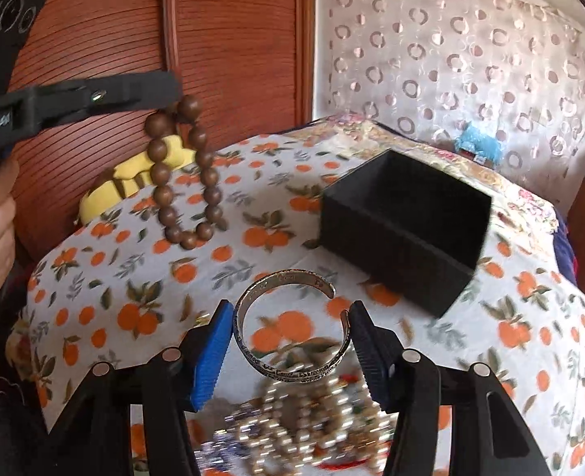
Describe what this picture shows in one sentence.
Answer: Black gripper fingers hold an open metal bangle above a pile of beaded jewelry on a table with an orange-patterned cloth, with an open black box behind it and a brown bead bracelet hanging from another black gripper on the left.
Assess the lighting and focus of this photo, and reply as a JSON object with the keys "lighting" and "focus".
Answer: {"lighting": "bright indoor light", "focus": "mostly sharp"}
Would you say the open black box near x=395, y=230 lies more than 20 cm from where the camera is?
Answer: no
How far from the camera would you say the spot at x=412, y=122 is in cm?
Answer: 169.2 cm
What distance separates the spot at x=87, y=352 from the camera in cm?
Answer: 14.1 cm
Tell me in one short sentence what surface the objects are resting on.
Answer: They are on a table covered with a pale cloth printed with orange fruit or flower shapes and grey leaves.
